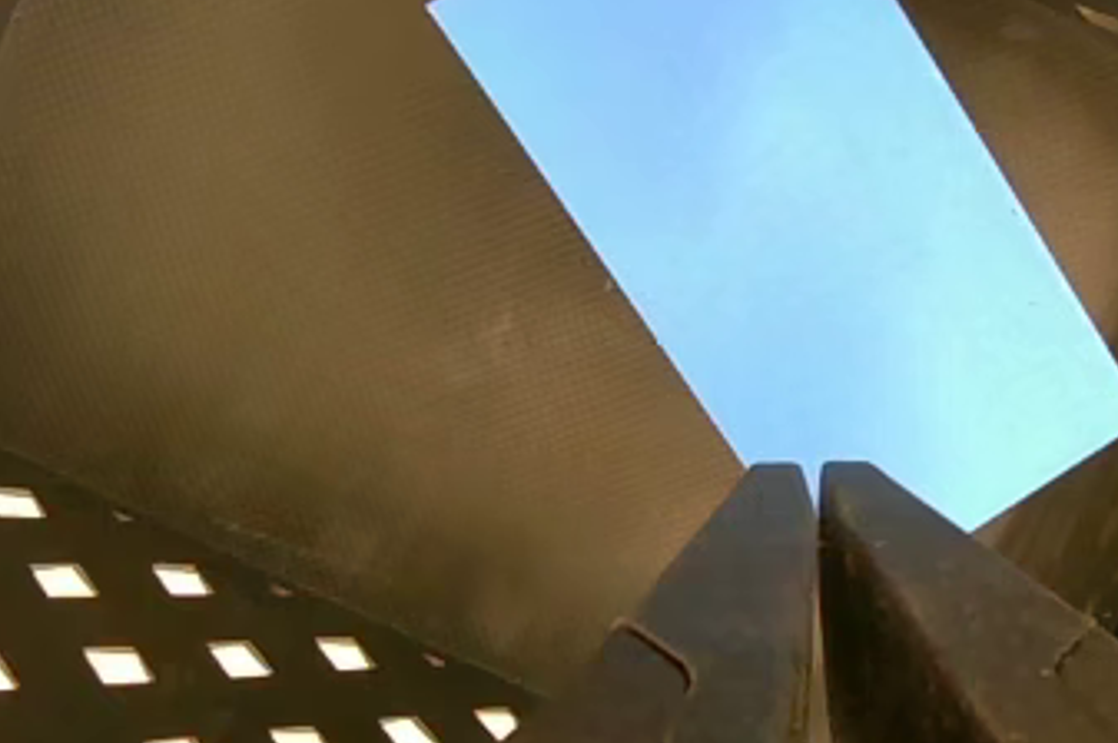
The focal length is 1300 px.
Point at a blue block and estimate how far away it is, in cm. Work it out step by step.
Location: (784, 174)
Edges: (636, 308), (953, 96)
Apparent span = sqrt((953 - 636)**2 + (308 - 96)**2) = 381 px
Physical span ~ 4.6 cm
Depth = focal length * physical span / apparent span = 1300 * 4.6 / 381 = 15.7 cm
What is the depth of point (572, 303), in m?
0.211
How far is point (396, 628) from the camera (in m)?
0.223
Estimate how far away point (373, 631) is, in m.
0.218
